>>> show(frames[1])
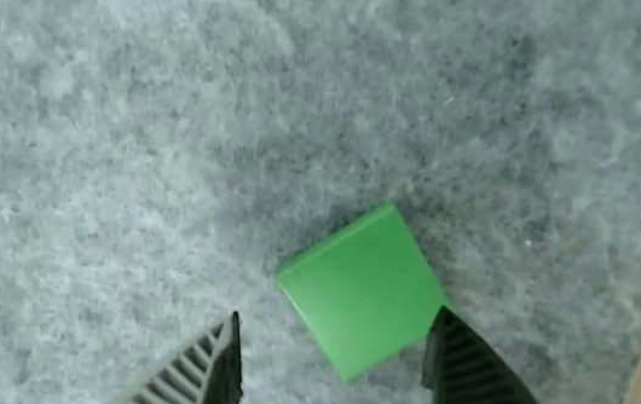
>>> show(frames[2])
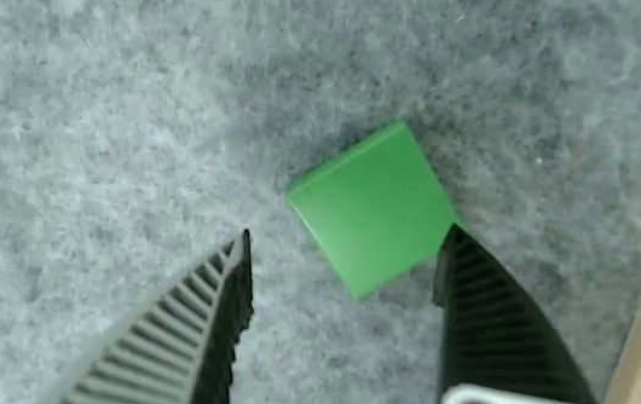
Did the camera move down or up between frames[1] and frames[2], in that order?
down
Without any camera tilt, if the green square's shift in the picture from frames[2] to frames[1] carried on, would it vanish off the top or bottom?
bottom
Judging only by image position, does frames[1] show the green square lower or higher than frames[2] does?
lower
